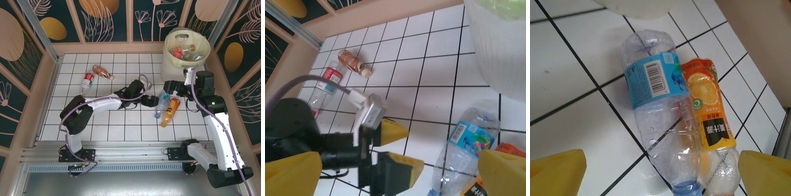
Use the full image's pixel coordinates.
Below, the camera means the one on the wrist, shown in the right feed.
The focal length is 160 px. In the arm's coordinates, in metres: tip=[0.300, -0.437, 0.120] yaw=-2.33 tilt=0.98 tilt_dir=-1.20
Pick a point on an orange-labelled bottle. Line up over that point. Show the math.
Orange-labelled bottle: at (709, 122)
Spot straight below the gripper: (610, 160)
Gap right in the picture ≈ 0.104 m
Gap up in the picture ≈ 0.045 m
Picture right, in the arm's axes = (cos(yaw), sin(yaw)) = (cos(-2.33), sin(-2.33)) = (-0.688, -0.725)
Picture up, in the arm's axes = (-sin(yaw), cos(yaw)) = (0.725, -0.688)
Move = gap right × picture right + gap up × picture up = 0.104 × (-0.688, -0.725) + 0.045 × (0.725, -0.688) = (-0.039, -0.106) m
New position = tip + move = (0.300, -0.437) + (-0.039, -0.106) = (0.261, -0.543) m
Length of the move = √((-0.039)² + (-0.106)²) = 0.113 m
Already lined up (within 0.02 m)? 0.113 ≥ 0.02, so no
